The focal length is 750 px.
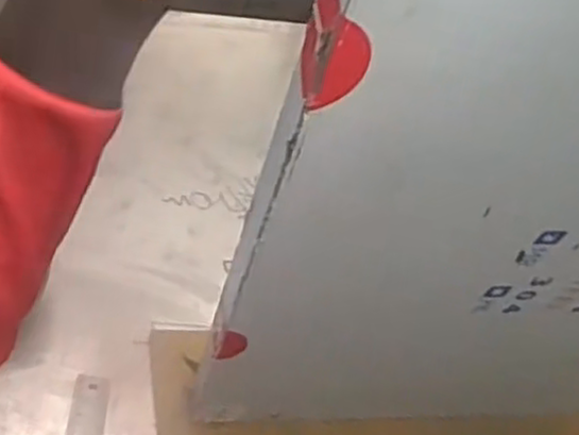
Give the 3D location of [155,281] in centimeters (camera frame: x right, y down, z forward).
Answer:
(-17.0, 7.9, 92.9)

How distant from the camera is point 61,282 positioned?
35.66 inches

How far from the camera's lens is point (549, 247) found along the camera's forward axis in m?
0.57

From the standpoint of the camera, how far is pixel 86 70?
26.8 centimetres

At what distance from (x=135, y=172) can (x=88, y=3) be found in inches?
30.79

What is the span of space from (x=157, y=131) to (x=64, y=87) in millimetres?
837

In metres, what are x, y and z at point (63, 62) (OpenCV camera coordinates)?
(-0.083, -0.057, 0.263)

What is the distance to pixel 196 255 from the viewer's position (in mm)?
954

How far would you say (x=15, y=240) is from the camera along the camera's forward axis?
271 mm

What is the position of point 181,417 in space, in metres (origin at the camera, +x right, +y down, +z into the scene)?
(-0.122, 0.219, 0.827)

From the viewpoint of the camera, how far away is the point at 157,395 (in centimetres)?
83.8

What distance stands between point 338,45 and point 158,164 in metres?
0.72

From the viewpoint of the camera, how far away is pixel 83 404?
2.699 ft

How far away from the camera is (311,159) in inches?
17.17

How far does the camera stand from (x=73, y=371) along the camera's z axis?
84.3 cm
